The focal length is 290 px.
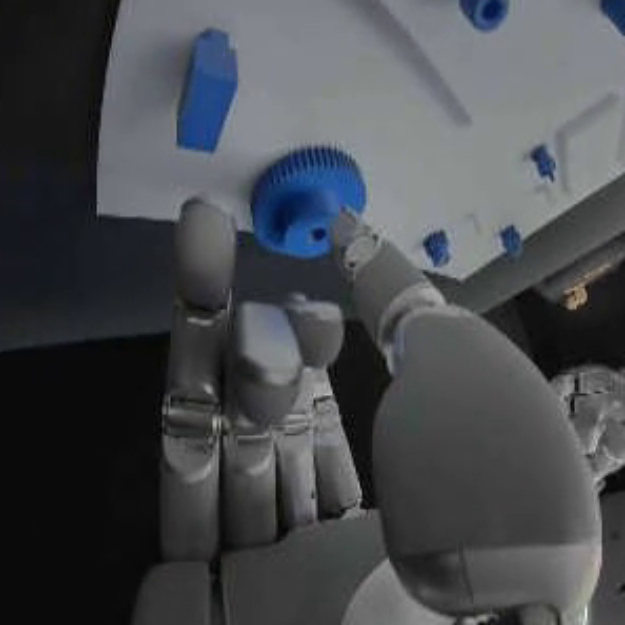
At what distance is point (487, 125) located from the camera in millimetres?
125

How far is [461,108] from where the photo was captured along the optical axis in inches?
4.47

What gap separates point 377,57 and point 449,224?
155 millimetres

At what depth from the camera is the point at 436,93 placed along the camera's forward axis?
10.8 centimetres

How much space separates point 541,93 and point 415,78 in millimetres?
79

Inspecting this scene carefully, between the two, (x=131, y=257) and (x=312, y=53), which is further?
(x=131, y=257)

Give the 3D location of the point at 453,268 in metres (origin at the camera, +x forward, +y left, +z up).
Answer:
(0.311, -0.166, 0.045)

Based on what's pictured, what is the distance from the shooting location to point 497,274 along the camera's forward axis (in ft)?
1.356

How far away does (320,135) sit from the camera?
12.0 centimetres

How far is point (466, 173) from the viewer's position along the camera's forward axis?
162 millimetres

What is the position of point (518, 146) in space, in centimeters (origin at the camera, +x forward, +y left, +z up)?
(14.2, -12.7, 9.1)

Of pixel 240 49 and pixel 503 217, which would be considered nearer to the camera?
pixel 240 49

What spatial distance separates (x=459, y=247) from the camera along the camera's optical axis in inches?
10.33

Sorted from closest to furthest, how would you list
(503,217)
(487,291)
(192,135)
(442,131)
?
(192,135) → (442,131) → (503,217) → (487,291)

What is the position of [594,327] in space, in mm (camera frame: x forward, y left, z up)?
(1812, -2616, -33)

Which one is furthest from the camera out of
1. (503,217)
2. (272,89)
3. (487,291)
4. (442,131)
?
(487,291)

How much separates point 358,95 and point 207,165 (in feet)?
0.223

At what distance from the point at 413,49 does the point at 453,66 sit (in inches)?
0.79

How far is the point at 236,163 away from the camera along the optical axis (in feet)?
0.400

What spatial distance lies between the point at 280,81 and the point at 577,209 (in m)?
0.375

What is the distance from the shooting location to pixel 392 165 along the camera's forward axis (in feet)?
0.477

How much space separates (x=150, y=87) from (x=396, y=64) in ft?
0.292

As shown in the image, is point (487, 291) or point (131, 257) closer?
point (131, 257)
